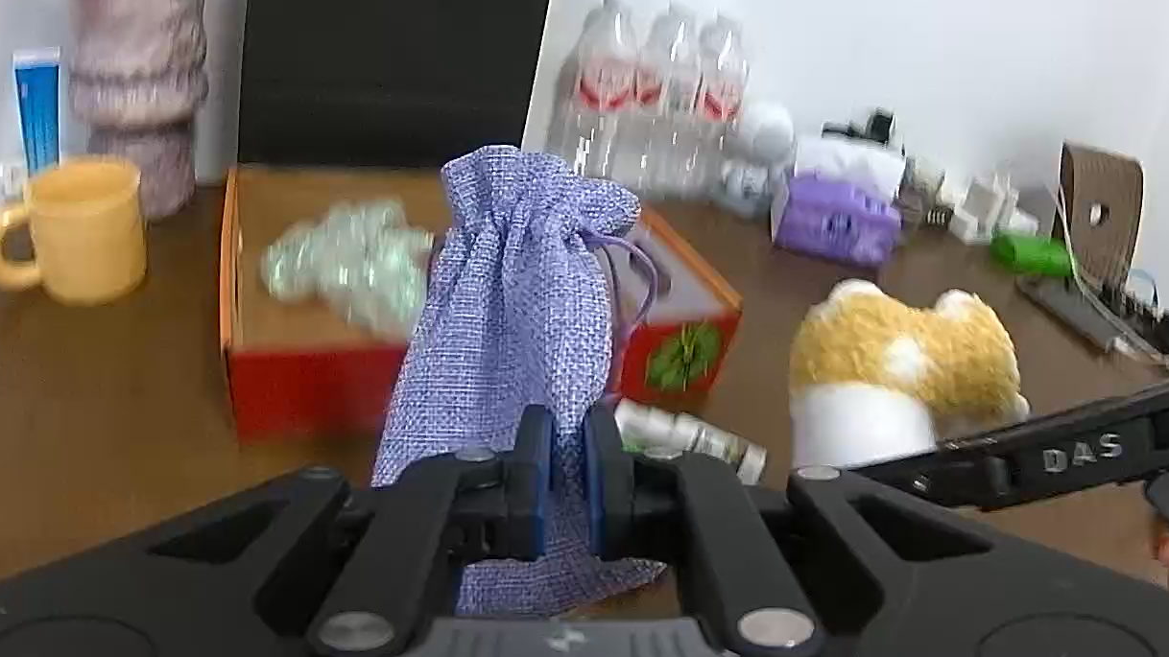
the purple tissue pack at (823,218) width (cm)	8.8
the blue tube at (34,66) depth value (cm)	47.1
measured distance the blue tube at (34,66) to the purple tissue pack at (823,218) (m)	0.790
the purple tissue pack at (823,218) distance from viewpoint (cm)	74.8
